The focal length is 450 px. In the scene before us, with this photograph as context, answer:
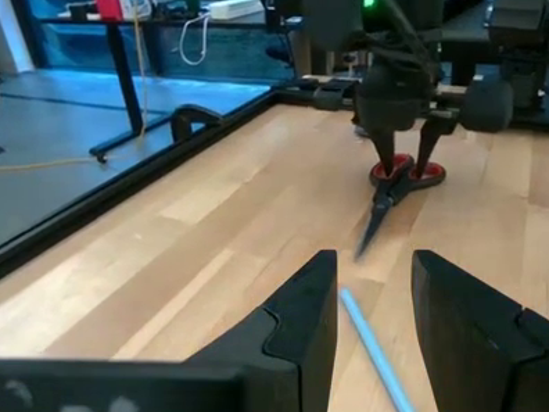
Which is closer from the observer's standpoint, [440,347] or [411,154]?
[440,347]

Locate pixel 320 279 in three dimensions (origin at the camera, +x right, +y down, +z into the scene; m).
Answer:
(0.009, 0.014, 0.088)

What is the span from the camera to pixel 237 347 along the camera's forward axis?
0.063 metres

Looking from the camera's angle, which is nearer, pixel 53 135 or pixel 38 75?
pixel 53 135

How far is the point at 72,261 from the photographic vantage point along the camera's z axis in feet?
1.274

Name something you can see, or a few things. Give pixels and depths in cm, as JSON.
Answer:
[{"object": "light blue pen", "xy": [376, 351], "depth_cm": 27.0}]

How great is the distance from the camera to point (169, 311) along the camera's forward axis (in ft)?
1.063

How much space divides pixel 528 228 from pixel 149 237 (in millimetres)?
334

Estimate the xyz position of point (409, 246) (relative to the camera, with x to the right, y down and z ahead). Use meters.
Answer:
(0.112, 0.033, 0.363)

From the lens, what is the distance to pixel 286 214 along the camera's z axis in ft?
1.393

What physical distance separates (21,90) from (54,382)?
15.950 ft

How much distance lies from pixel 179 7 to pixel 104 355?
2.330 meters

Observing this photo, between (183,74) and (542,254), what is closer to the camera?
(542,254)

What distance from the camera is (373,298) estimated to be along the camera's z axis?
31.4 centimetres

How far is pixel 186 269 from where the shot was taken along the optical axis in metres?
0.364

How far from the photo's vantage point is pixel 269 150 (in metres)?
0.563

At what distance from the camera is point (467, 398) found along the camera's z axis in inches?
2.76

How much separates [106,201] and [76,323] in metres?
0.166
